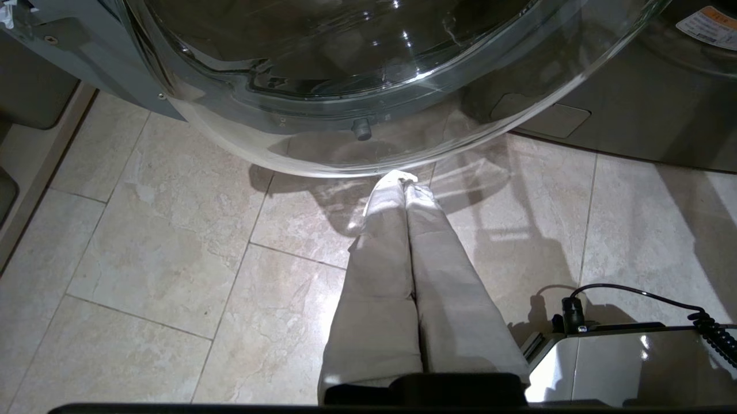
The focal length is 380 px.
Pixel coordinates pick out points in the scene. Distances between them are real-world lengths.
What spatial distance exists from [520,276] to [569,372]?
0.284 meters

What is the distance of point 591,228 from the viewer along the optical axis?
29.57 inches

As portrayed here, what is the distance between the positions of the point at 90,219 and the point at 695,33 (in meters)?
1.099

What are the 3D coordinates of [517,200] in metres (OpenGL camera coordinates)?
(0.303, 0.024, -0.772)

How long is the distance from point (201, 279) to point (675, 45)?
2.848ft

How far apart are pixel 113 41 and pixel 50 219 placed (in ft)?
2.385

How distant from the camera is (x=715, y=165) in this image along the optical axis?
2.444 ft

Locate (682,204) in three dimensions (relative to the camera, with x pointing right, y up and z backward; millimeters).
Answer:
(634, 15, -758)

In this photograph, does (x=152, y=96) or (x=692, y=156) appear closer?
(x=152, y=96)

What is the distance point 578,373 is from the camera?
459mm

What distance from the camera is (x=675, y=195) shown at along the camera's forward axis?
0.764 metres

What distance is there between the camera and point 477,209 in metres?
0.769

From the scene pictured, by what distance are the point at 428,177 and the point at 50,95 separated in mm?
792

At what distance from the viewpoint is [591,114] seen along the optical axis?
671 millimetres

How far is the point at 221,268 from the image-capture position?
0.754 metres

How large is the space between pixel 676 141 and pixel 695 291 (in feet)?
0.947

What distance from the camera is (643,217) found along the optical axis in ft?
2.471

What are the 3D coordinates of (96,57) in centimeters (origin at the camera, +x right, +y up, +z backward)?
(-20.8, 11.8, -28.4)

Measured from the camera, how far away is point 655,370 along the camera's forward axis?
0.458 meters

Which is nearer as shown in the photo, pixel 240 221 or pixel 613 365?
pixel 613 365
